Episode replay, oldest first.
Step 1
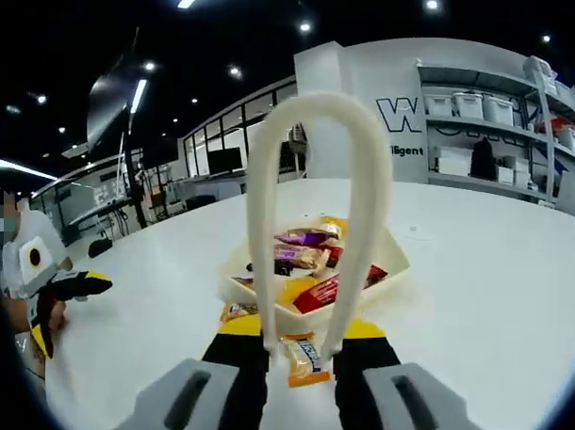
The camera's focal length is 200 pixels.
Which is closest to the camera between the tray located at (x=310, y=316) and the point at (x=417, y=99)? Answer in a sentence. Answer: The tray located at (x=310, y=316) is nearer the lens.
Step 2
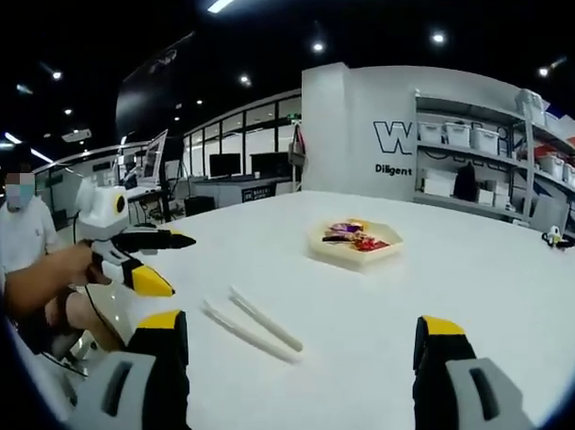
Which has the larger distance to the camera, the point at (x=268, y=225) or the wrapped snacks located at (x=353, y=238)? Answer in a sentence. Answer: The point at (x=268, y=225) is the more distant one.
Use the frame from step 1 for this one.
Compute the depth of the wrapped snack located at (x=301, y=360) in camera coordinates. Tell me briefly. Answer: Depth: 10.9 centimetres.
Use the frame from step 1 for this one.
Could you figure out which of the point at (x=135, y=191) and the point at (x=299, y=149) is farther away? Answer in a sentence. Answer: The farther one is the point at (x=299, y=149).
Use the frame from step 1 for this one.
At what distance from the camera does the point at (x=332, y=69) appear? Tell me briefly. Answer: 198.3 centimetres.
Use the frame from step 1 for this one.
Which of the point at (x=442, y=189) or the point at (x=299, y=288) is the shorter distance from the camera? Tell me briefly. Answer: The point at (x=299, y=288).
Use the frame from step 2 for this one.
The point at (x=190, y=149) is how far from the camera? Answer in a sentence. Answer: It's about 556.1 centimetres away.
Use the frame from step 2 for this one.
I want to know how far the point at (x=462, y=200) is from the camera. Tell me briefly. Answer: About 147.7 centimetres from the camera.
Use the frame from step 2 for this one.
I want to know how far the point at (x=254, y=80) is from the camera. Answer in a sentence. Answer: It's about 315.8 centimetres away.
